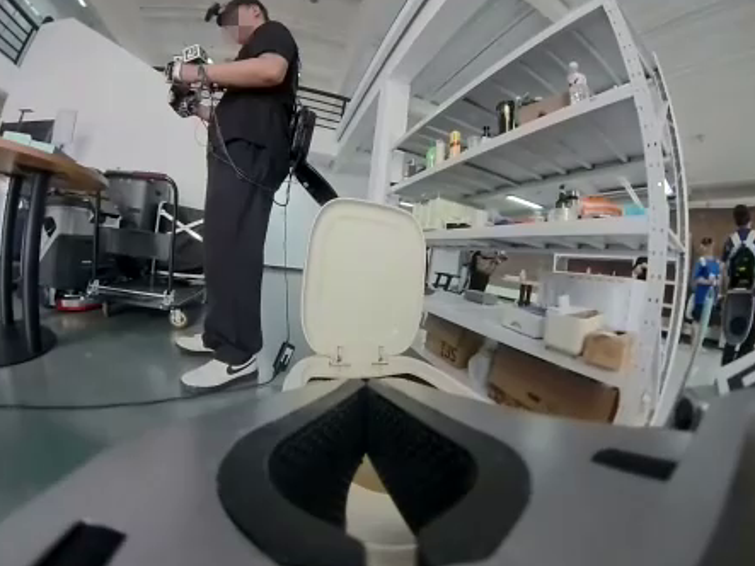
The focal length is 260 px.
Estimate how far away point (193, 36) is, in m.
4.338
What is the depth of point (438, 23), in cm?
143.3
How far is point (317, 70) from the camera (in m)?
5.799
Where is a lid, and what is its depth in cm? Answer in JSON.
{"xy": [363, 290], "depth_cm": 36.7}
